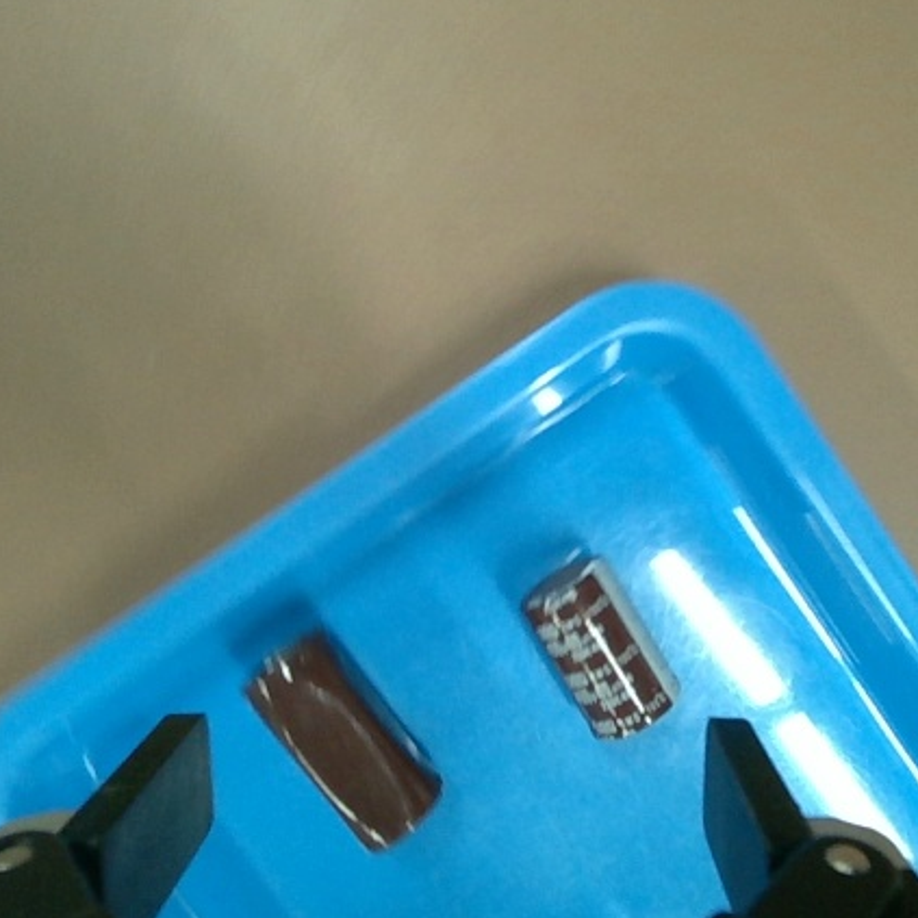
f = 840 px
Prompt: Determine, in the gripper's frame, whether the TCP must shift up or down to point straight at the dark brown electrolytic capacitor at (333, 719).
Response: down

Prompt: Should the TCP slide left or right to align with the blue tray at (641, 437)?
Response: right

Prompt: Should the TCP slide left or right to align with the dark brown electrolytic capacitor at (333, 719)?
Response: left

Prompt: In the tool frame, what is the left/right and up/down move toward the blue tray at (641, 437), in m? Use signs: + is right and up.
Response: 0.05, 0.06

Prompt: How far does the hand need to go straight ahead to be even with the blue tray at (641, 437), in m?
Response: 0.10

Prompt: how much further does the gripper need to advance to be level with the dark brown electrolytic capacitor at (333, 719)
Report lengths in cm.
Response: 7

